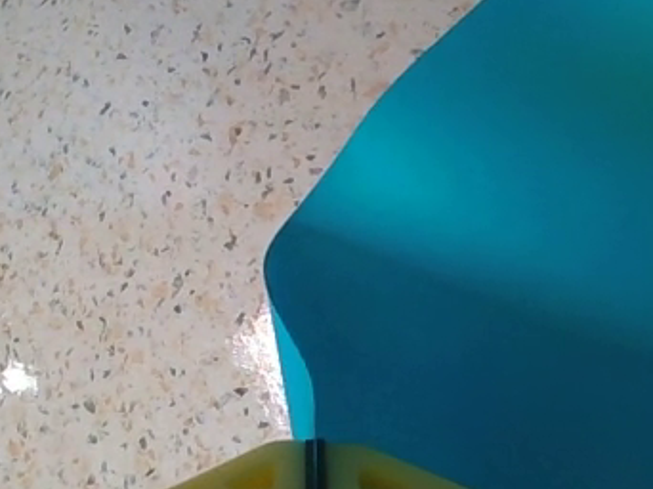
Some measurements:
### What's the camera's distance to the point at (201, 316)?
That's 17.2 centimeters.

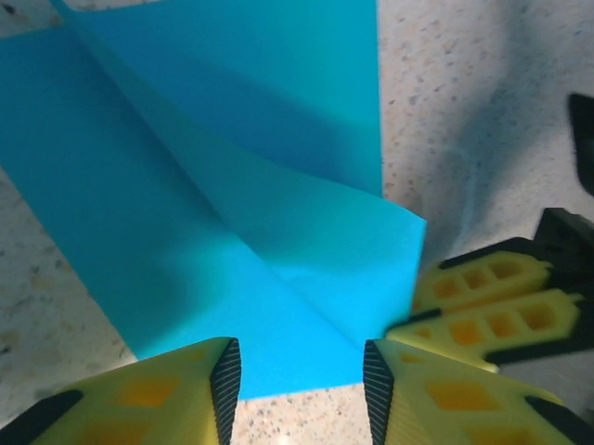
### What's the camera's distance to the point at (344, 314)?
That's 13.5 centimeters.

